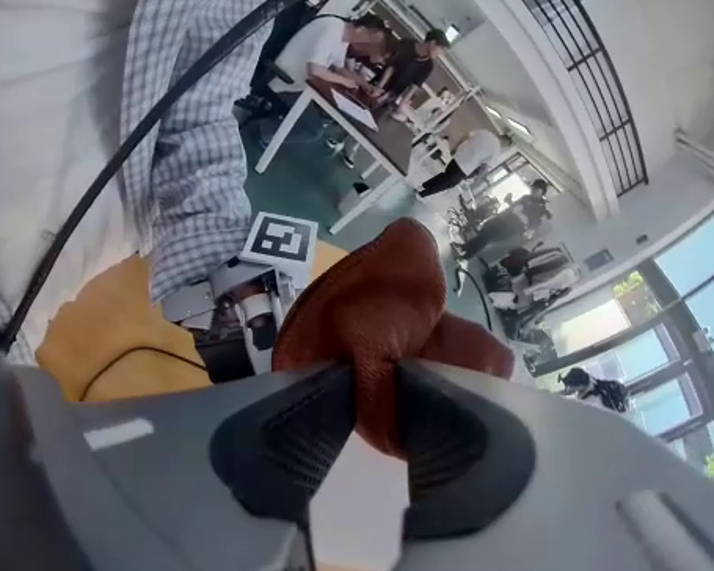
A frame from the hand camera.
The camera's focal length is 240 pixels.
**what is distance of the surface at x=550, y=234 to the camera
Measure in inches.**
135.8 inches.

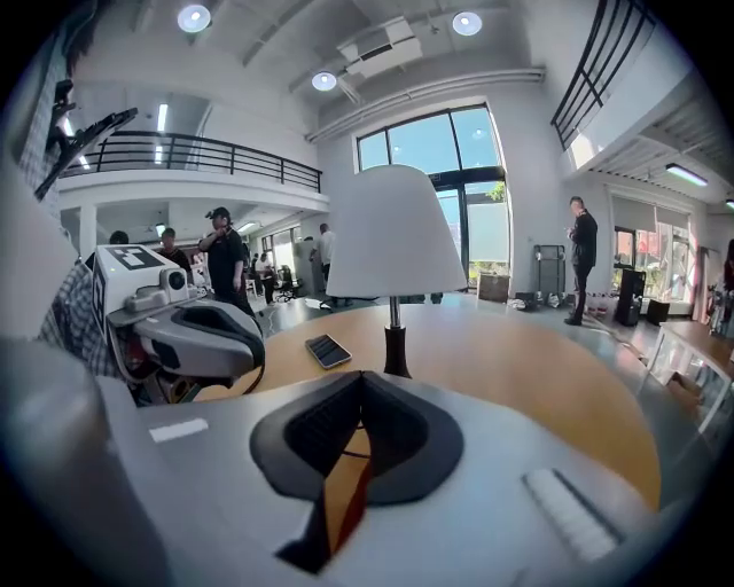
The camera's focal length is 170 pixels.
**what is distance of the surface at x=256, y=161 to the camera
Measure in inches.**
112.5 inches.

